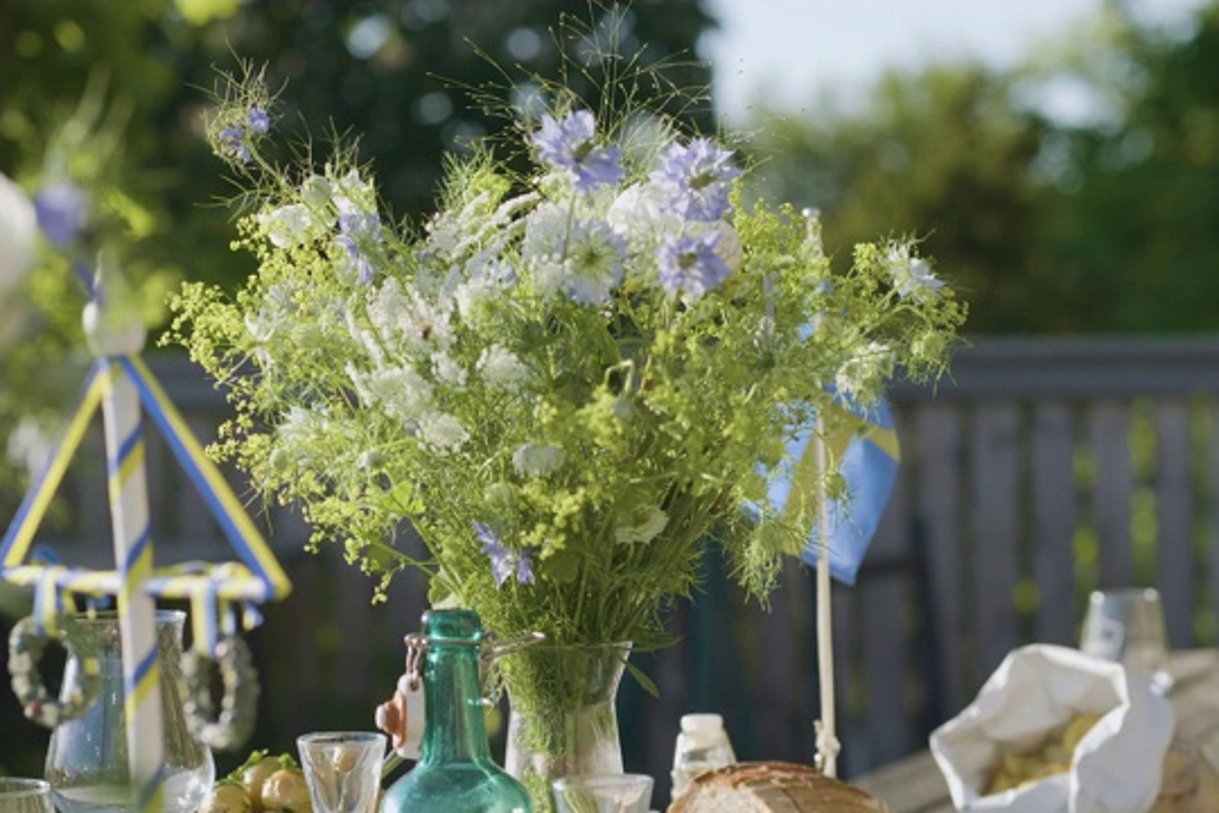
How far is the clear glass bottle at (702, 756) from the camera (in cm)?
291.3
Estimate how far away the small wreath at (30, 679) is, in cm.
225.4
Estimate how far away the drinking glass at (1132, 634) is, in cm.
366.8
